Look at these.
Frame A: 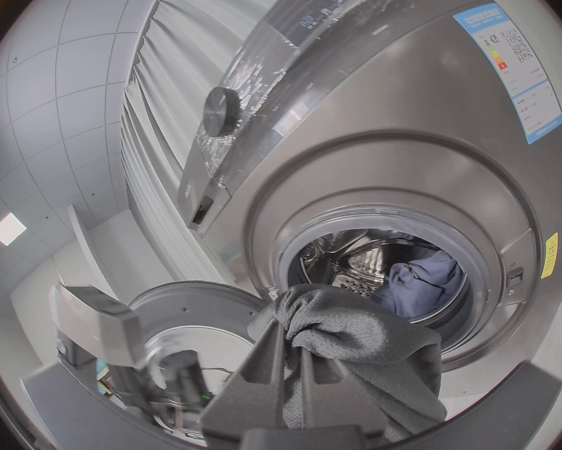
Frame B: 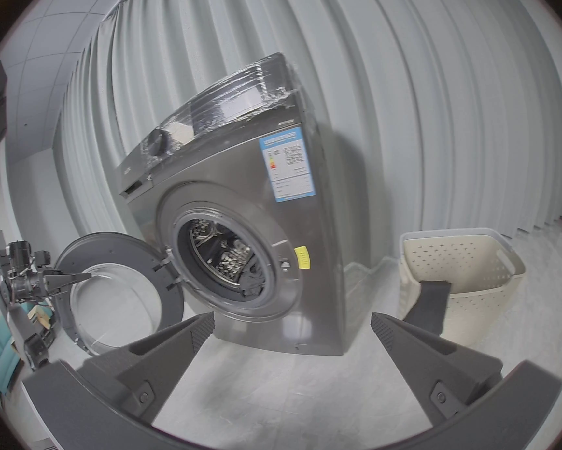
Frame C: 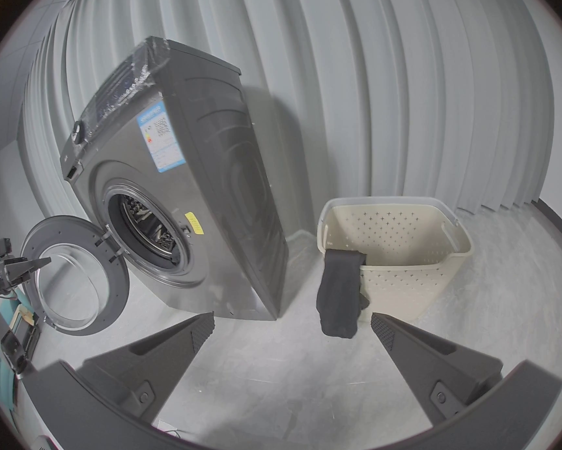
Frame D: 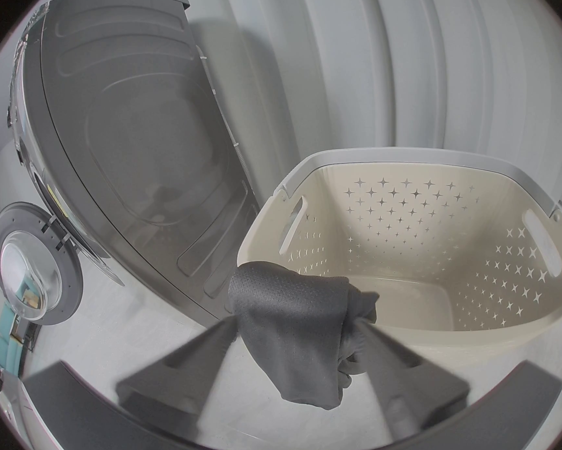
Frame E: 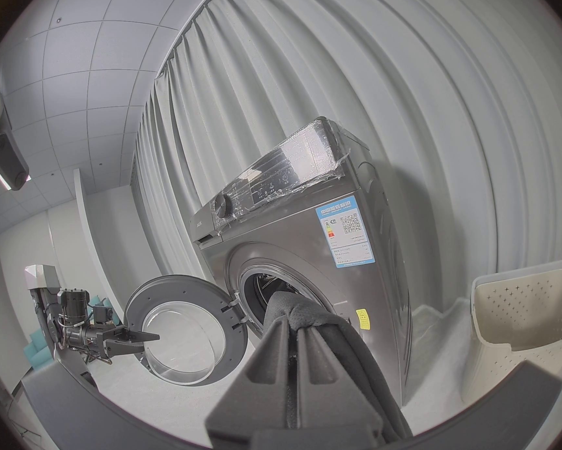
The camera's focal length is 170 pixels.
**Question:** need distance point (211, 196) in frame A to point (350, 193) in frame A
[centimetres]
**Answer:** 21.6 cm

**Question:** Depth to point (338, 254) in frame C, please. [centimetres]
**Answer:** 33.6 cm

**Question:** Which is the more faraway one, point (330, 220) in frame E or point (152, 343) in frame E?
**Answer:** Point (152, 343) in frame E

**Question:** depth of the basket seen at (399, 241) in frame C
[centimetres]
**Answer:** 53.2 cm

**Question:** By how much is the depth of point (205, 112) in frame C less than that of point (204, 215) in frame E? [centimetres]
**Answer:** 21.1 cm

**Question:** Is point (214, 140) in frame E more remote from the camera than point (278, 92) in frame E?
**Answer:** Yep

